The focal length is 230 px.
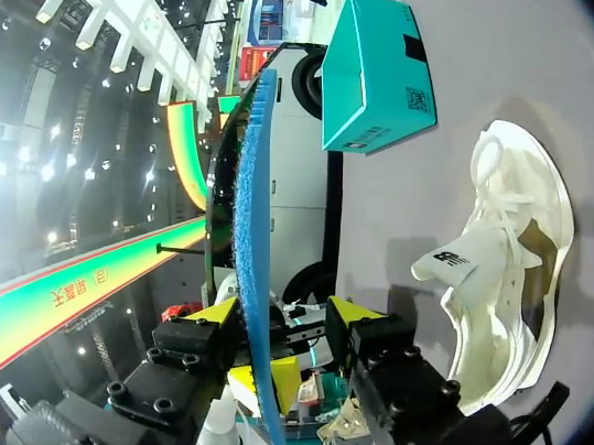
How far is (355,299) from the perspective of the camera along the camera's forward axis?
0.752 metres

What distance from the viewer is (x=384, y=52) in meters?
0.300

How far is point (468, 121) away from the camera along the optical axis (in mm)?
244

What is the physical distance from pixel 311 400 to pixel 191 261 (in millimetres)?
5389

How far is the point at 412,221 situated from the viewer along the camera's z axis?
42.7cm

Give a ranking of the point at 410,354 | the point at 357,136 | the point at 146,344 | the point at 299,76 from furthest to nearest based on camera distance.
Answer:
the point at 146,344, the point at 299,76, the point at 357,136, the point at 410,354

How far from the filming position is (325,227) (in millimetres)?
2700

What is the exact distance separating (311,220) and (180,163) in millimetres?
5040

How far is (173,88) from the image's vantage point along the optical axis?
5781 millimetres

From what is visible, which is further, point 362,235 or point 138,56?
point 138,56

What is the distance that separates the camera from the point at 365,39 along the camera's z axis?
0.293m

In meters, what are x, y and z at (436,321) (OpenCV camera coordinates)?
(0.237, 0.166, 0.317)

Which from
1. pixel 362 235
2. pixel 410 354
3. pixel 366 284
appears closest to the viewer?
pixel 410 354

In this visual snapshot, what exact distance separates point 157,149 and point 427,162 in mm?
7190

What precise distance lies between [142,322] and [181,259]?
7.644 ft

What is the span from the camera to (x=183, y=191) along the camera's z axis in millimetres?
6285

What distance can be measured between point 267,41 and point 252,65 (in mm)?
901

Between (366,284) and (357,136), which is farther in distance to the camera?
(366,284)

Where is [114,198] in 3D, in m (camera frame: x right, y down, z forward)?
(-4.533, -0.556, 4.496)

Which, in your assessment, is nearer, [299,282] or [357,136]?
[357,136]

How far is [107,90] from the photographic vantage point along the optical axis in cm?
356.9

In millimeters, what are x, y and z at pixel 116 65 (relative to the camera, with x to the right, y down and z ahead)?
(-4398, -3861, 3435)

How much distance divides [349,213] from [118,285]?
6.145m
